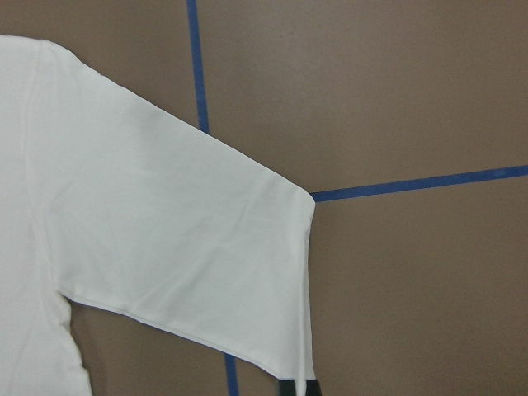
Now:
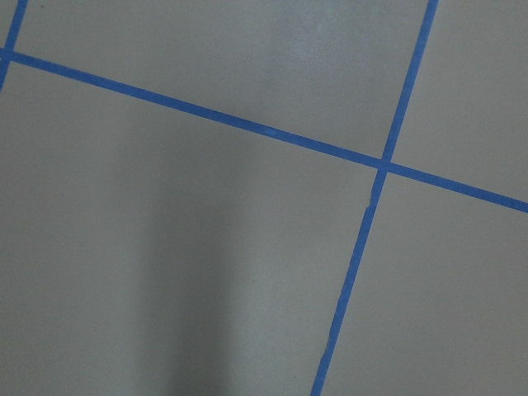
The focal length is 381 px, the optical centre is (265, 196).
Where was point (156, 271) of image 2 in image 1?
[454, 361]
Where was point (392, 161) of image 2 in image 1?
out of view
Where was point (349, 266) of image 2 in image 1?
out of view
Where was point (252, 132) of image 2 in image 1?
[481, 181]
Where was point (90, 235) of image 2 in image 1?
[371, 352]
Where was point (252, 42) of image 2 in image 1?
[440, 98]
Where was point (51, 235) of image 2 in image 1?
[333, 369]
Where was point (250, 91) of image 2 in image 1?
[460, 143]
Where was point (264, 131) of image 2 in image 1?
[493, 175]
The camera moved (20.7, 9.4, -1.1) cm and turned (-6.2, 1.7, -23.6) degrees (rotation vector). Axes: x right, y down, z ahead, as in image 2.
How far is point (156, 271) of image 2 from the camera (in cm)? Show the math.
In image 1: (454, 361)
Lens distortion: small
Corrected for the turn = (454, 361) rotated by (6.2, -1.7, 23.6) degrees = (363, 369)
Parallax in x = 363 - 156 = 207 px
Pixels from centre = 363 - 265 = 98 px
Depth = (focal length × move right - pixels from centre × move ahead) / parallax = (381 × 20.7 - 98 × (-1.1)) / 207 = (7886.7 - (-107.8)) / 207 = 7994.5 / 207 = 38.6 cm
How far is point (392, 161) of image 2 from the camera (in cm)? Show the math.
In image 1: out of view, so can't triangulate
Depth ≈ 38.7 cm
